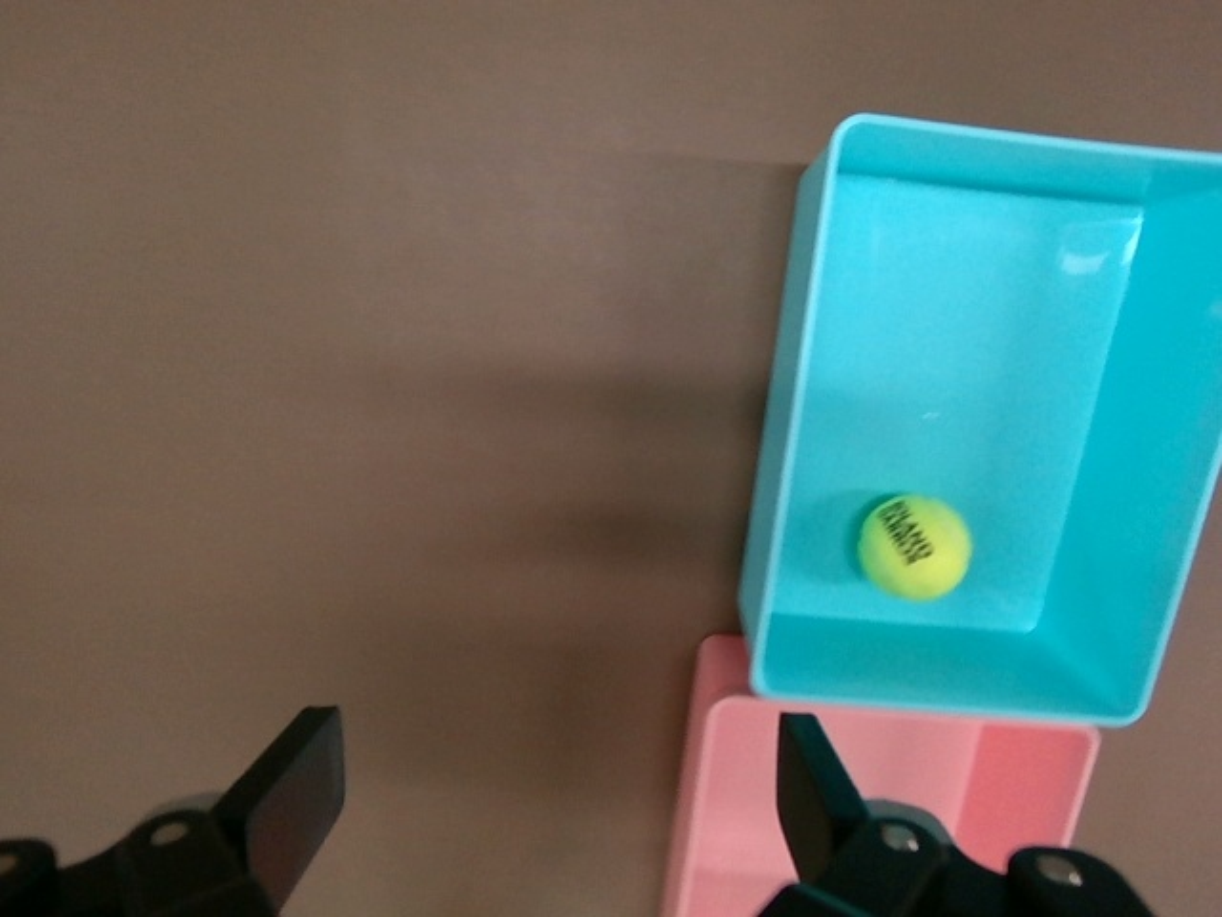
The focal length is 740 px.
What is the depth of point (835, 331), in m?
0.48
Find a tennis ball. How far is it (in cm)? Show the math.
Location: (913, 549)
Endpoints: (902, 597), (927, 497)
Apparent size = sqrt((927 - 902)^2 + (597 - 497)^2) = 103 px
True size ≈ 6.6 cm
Depth = focal length * true size / apparent size = 740 * 6.6 / 103 = 47.4 cm
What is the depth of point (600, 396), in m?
0.49
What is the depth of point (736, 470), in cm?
50.2
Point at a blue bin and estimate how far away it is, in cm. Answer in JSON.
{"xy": [999, 344], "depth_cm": 48.4}
